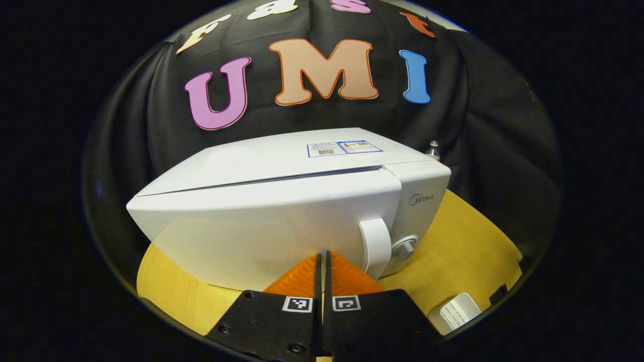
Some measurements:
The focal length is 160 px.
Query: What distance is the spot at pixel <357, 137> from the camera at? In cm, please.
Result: around 23.6 cm
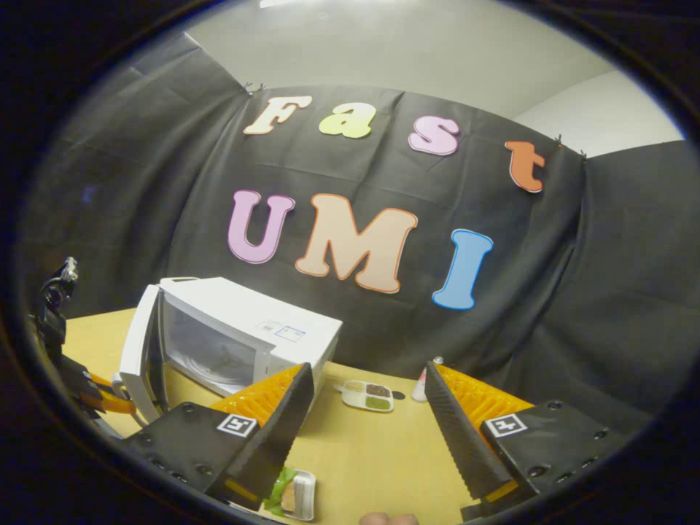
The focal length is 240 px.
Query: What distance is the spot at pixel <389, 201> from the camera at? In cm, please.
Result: around 78.3 cm
